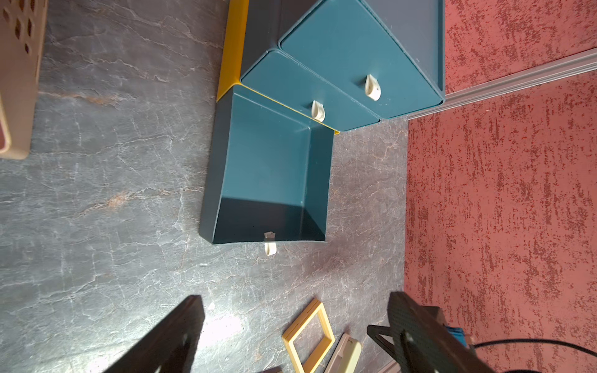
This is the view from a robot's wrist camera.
lateral delta fingertips to the drawer at column 340, row 42
(A) left: 3.6 centimeters (B) right: 3.6 centimeters

B

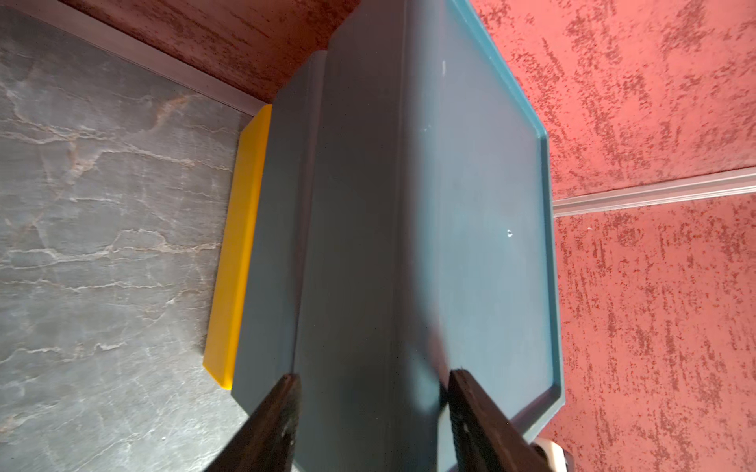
lateral delta fingertips to the yellow strip
(A) right: 11.6 centimeters (B) left: 11.6 centimeters

B

